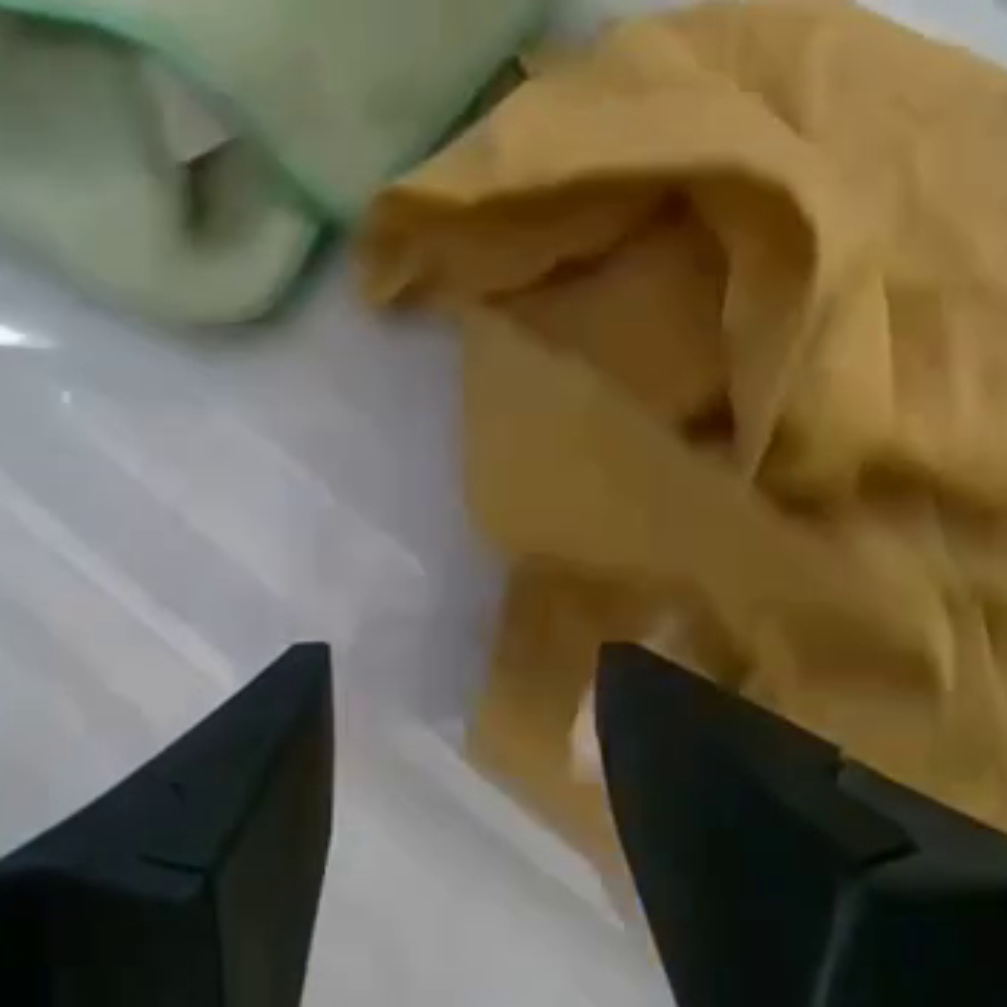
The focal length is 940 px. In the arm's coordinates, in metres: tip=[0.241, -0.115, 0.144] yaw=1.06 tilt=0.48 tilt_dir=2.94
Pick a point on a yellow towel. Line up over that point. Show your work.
Yellow towel: pixel (861, 303)
Spot straight below the gripper: (511, 646)
Gap right in the picture ≈ 0.064 m
Gap up in the picture ≈ 0.063 m
Picture right, in the arm's axes = (cos(yaw), sin(yaw)) = (cos(1.06), sin(1.06)) = (0.489, 0.872)
Picture up, in the arm's axes = (-sin(yaw), cos(yaw)) = (-0.872, 0.489)
Move = gap right * picture right + gap up * picture up = 0.064 * (0.489, 0.872) + 0.063 * (-0.872, 0.489) = (-0.024, 0.087) m
Target = tip + move = (0.241, -0.115) + (-0.024, 0.087) = (0.217, -0.028) m
Distance to move = sqrt((-0.024)^2 + 0.087^2) = 0.090 m
Lined up before moving (within 0.02 m)? 0.090 >= 0.02, so no
